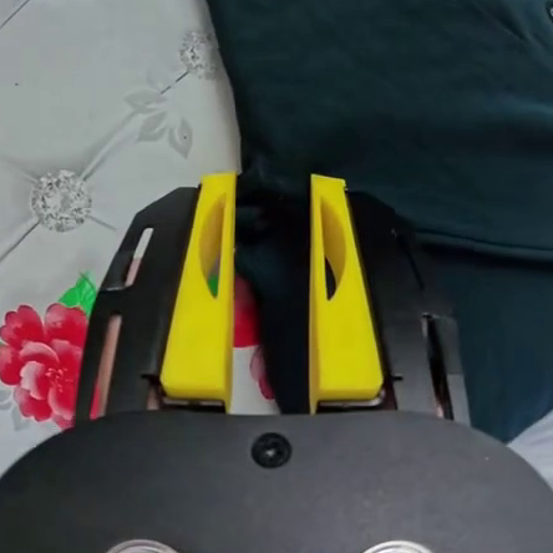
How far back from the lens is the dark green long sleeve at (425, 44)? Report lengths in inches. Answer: 7.4 in
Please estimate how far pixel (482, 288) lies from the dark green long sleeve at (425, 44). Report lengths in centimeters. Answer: 17.4 cm
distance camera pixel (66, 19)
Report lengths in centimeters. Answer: 15.1 cm
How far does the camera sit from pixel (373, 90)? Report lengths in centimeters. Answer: 18.4 cm
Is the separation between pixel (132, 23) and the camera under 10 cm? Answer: No
